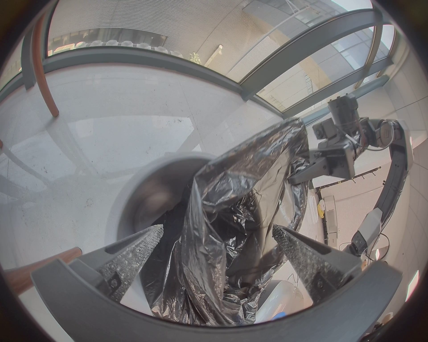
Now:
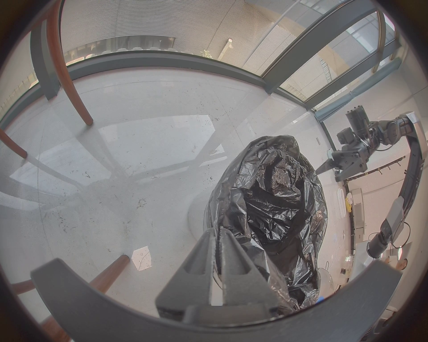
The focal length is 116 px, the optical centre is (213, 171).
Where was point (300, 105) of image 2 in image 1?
[277, 114]
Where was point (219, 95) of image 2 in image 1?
[191, 98]
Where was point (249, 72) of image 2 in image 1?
[229, 78]
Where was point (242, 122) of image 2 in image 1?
[211, 127]
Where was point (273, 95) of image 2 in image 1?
[249, 102]
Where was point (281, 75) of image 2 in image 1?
[259, 83]
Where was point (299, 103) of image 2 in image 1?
[276, 113]
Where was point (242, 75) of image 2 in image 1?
[220, 80]
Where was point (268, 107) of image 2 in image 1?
[243, 114]
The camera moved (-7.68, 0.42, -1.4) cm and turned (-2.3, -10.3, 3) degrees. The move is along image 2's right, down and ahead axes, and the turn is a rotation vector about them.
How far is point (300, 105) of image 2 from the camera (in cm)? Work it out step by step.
Match in image 1: (277, 114)
Lens distortion: too large to triangulate
Depth ≈ 143.6 cm
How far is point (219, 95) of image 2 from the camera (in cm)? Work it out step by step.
Match in image 1: (191, 98)
Lens distortion: too large to triangulate
Depth ≈ 60.5 cm
